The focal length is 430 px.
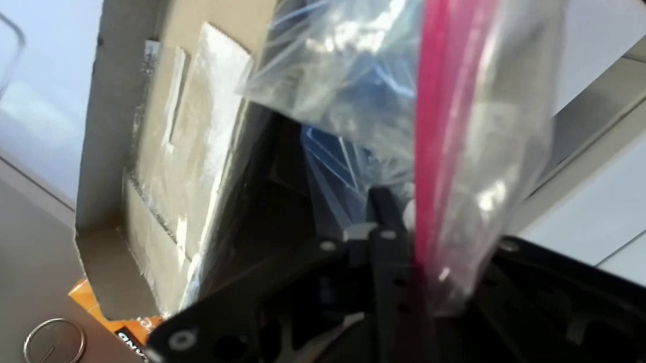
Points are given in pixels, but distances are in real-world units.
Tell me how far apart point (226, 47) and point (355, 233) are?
10.9 centimetres

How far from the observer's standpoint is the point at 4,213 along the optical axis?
431mm

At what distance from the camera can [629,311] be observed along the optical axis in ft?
0.321

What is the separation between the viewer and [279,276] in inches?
4.17

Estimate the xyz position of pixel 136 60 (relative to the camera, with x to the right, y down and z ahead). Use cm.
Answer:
(-10.7, -7.0, 24.2)

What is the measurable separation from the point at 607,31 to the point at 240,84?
322 mm

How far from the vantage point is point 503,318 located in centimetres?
8.8

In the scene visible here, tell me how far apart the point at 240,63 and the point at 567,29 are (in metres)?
0.297

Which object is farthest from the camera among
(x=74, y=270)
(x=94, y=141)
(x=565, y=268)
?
(x=74, y=270)

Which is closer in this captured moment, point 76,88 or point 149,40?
point 149,40

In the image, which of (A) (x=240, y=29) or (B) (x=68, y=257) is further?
(B) (x=68, y=257)

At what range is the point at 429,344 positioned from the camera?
77 mm

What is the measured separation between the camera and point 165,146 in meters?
0.239

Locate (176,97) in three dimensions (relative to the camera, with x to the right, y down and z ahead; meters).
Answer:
(-0.079, -0.045, 0.227)

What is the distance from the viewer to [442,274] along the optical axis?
109mm

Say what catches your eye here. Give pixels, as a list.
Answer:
- bag [362, 58]

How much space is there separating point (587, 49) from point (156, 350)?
398 mm

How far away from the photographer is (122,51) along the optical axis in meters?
0.237
